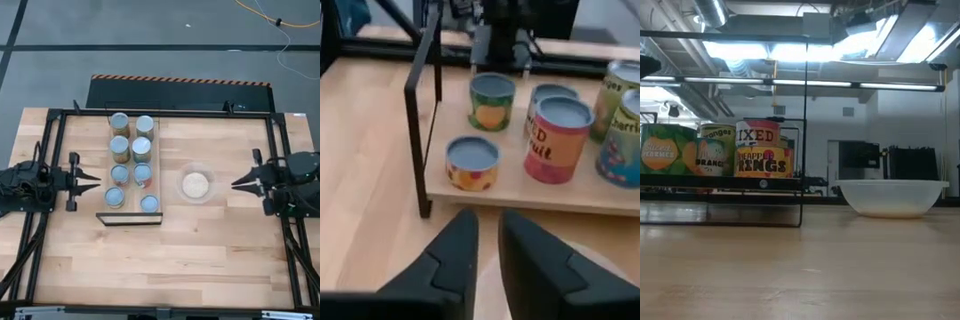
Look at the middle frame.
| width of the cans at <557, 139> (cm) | 5.9 |
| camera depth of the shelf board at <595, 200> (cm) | 40.2 |
